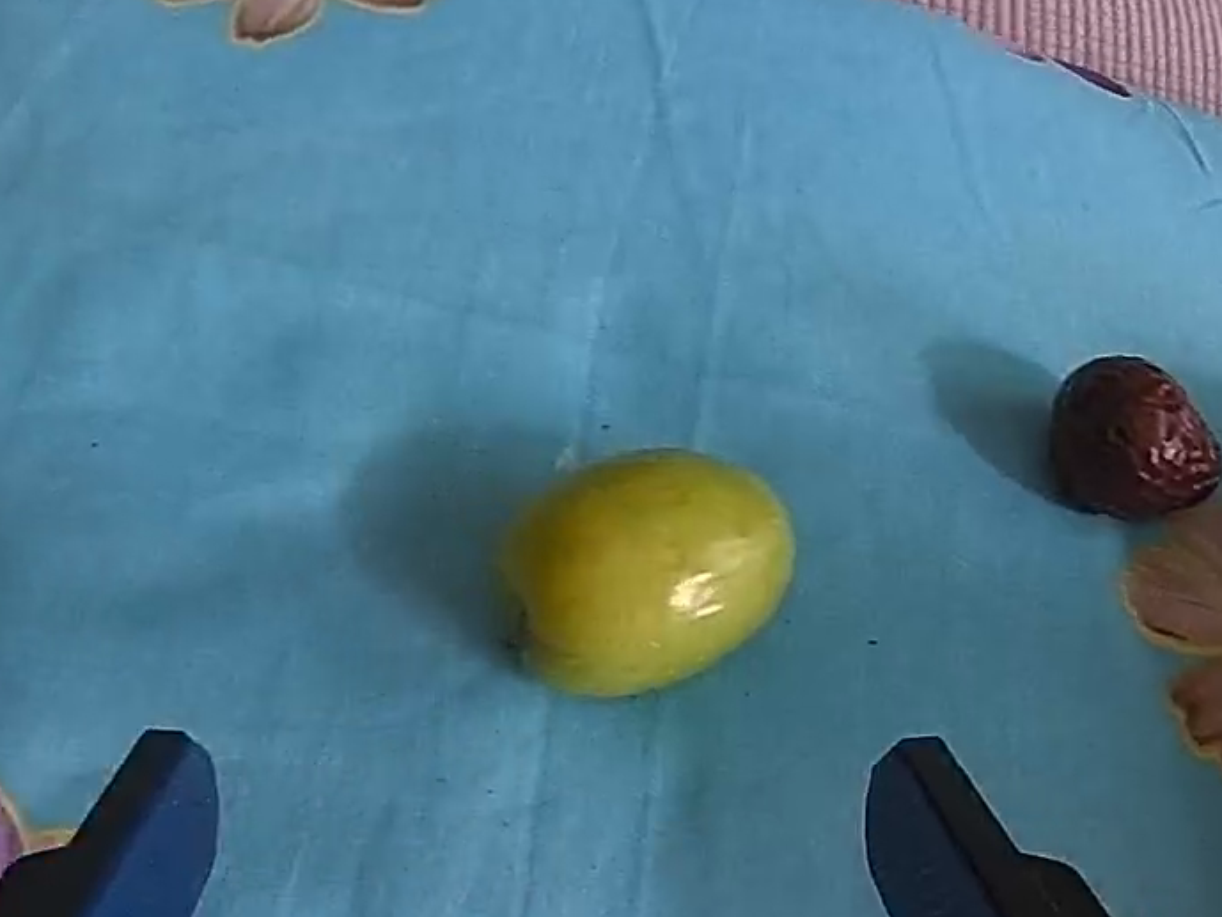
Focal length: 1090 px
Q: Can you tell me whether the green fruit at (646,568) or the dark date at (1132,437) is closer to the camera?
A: the green fruit
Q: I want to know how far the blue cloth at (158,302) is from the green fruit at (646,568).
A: 4.6 in
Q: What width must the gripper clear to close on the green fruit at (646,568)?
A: 1.9 in
